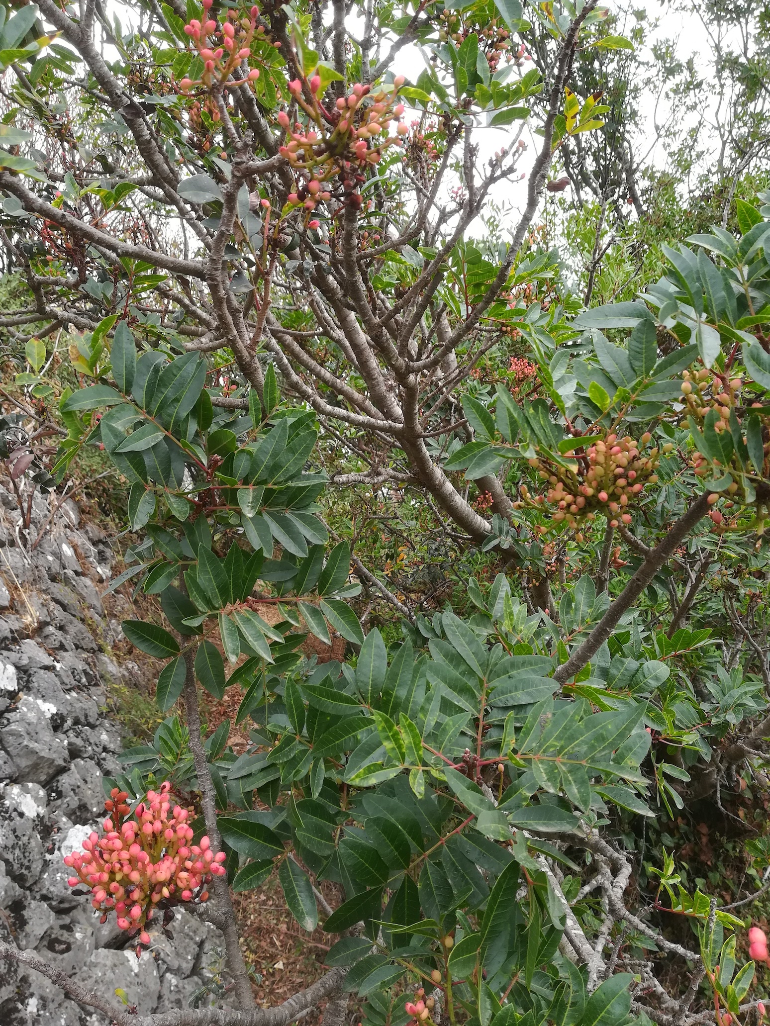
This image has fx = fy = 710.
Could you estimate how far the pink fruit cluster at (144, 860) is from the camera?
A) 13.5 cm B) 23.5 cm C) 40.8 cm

C

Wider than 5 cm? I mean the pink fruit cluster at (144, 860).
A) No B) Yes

B

